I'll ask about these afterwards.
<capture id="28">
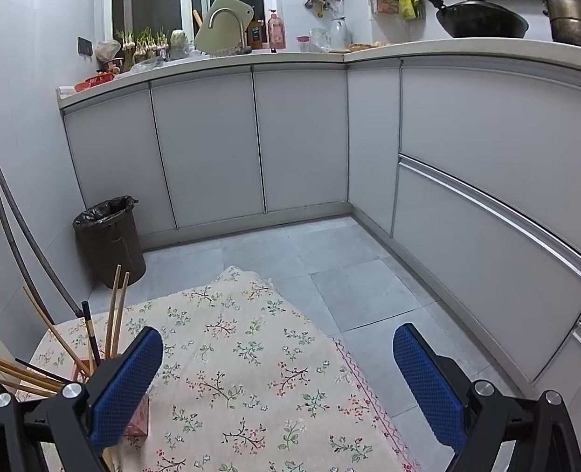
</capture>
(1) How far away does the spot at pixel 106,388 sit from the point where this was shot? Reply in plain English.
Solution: From the look of it, the spot at pixel 106,388 is 64mm from the camera.
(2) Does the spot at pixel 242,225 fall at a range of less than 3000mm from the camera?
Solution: Yes
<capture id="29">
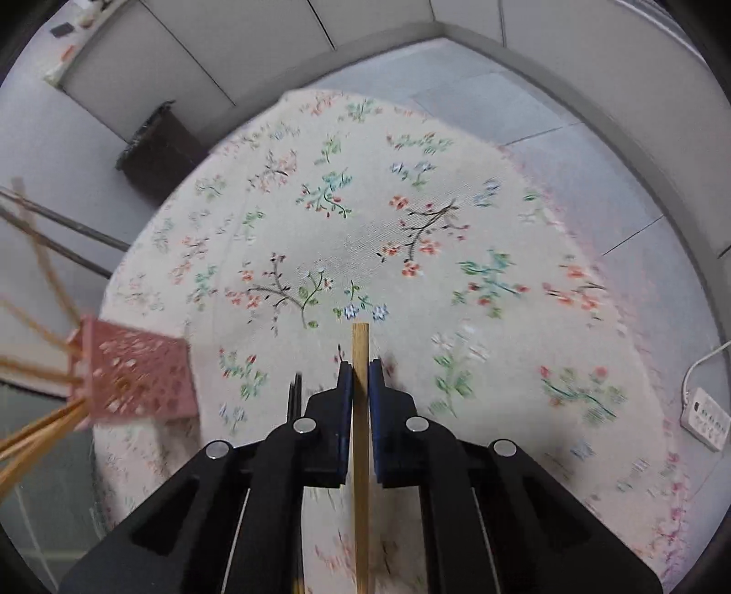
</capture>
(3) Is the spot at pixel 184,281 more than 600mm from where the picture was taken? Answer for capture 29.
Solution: No
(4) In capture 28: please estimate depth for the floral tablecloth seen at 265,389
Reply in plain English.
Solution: The scene depth at the floral tablecloth seen at 265,389 is 354mm.
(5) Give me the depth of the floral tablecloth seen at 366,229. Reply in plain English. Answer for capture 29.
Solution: Looking through the camera, the floral tablecloth seen at 366,229 is about 177mm away.
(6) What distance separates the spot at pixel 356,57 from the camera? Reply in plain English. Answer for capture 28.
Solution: Seen from the camera, the spot at pixel 356,57 lies at a depth of 936mm.
